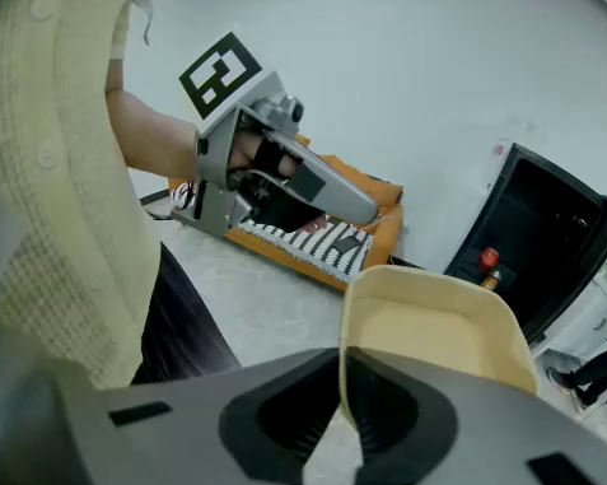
Which is closer: the point at <286, 248>, the point at <225, 116>?
Options: the point at <225, 116> | the point at <286, 248>
-> the point at <225, 116>
depth of the container at <433, 331>
Options: 2cm | 13cm | 6cm | 3cm
-> 13cm
The point at <412, 348> closer than 5cm to the lens?
Options: Yes | No
-> No
